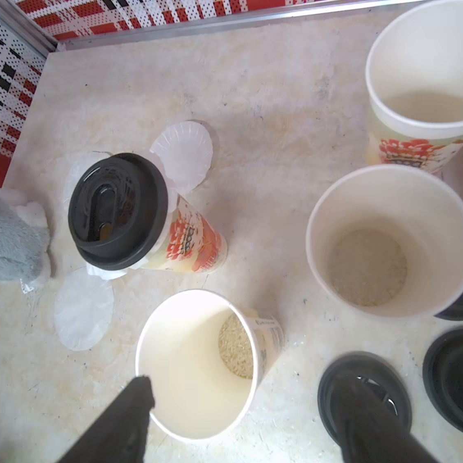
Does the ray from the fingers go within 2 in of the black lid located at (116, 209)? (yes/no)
No.

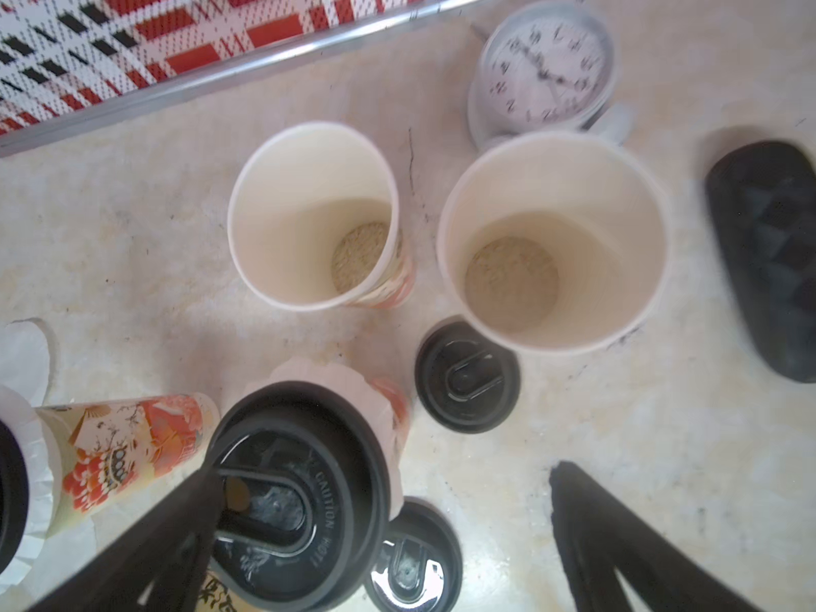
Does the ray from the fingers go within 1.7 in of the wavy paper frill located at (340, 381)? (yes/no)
Yes.

